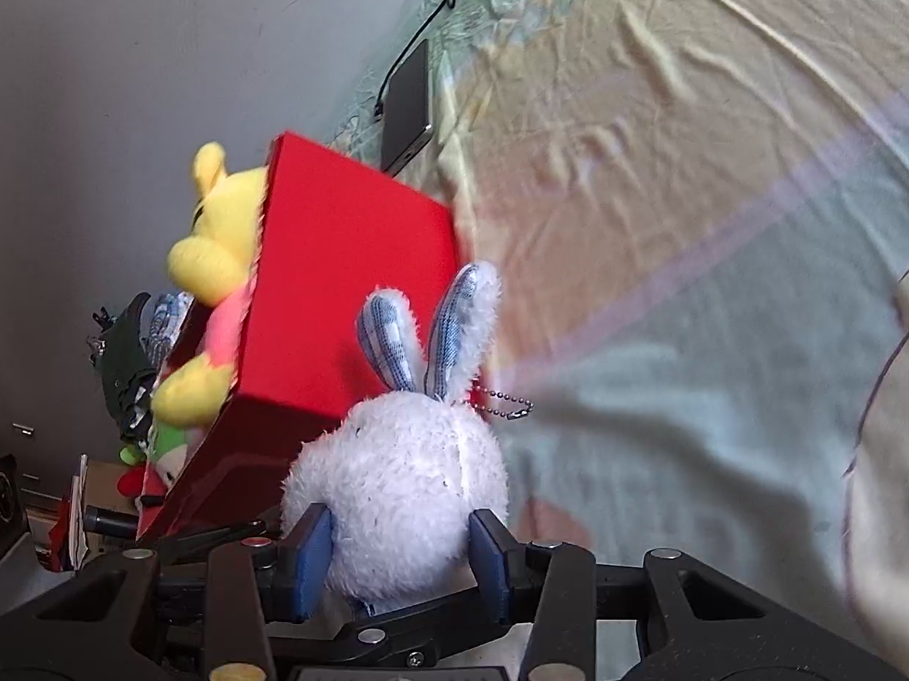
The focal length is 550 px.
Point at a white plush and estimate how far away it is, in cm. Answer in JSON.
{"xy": [400, 476], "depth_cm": 13.4}
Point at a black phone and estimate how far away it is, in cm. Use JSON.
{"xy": [408, 94], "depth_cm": 47.7}
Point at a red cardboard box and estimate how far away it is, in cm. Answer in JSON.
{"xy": [344, 233], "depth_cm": 29.1}
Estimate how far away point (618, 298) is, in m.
0.22
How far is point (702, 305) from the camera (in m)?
0.18
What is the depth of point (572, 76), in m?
0.28
